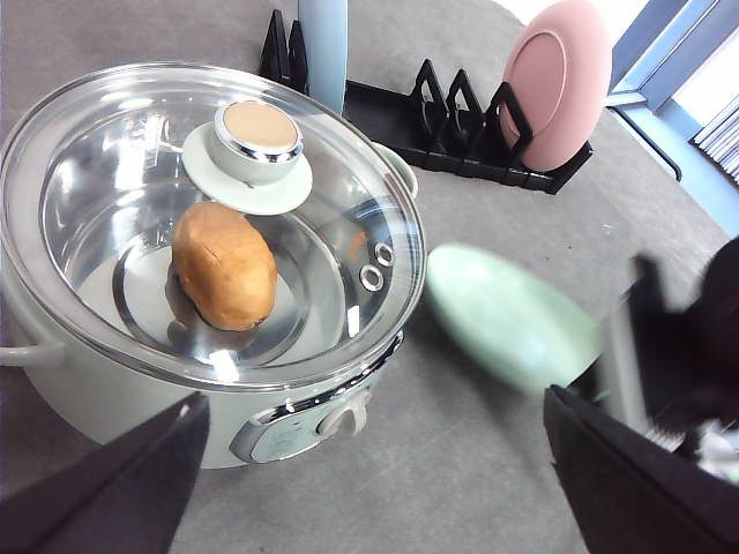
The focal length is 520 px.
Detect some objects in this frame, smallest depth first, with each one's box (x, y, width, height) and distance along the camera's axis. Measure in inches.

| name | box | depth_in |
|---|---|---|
| brown potato | [172, 201, 105, 130] | 13.0 |
| glass pot lid | [0, 63, 426, 327] | 13.2 |
| pink plate | [500, 0, 111, 171] | 23.5 |
| black dish rack | [259, 9, 335, 185] | 25.5 |

